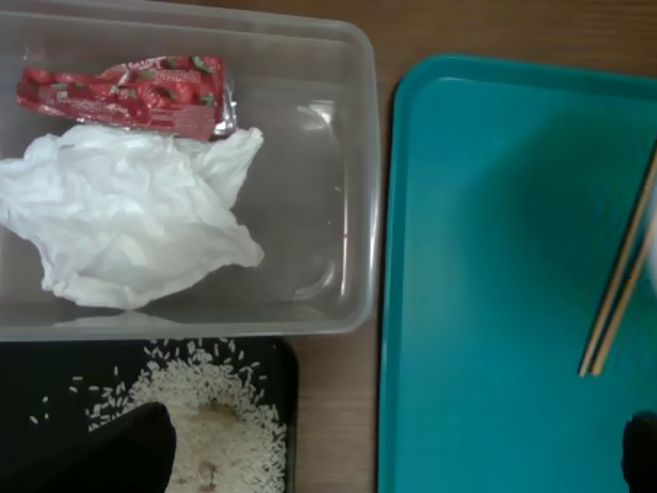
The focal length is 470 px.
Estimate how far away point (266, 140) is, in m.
0.369
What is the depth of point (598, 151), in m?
0.419
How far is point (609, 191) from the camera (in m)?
0.419
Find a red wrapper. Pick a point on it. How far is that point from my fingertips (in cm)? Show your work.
Where the fingertips would meet: at (395, 430), depth: about 9.5 cm
Red wrapper: at (131, 89), depth: about 31.4 cm
Forward = object depth - fingertip depth = 31.4 - 9.5 = 21.9 cm
Right of the fingertips: about -18.0 cm
Down from the fingertips: about -15.0 cm
Straight-line distance = sqrt(forward^2 + right^2 + down^2) = sqrt(21.9^2 + (-18.0)^2 + (-15.0)^2) = 32.1 cm
